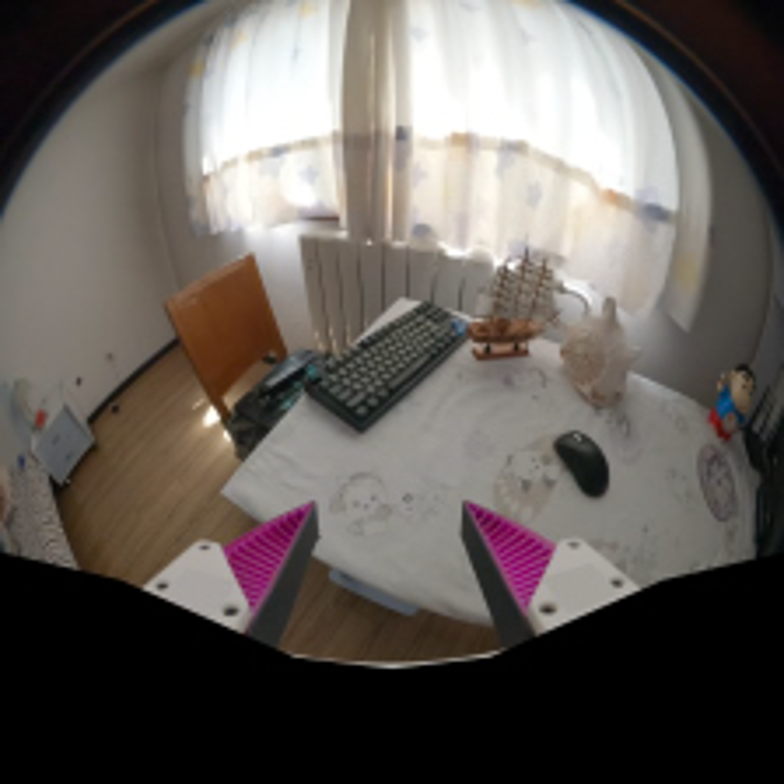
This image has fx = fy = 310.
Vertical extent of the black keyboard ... 0.041 m
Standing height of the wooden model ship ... 0.193 m
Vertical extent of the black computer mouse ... 0.037 m
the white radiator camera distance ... 1.015 m
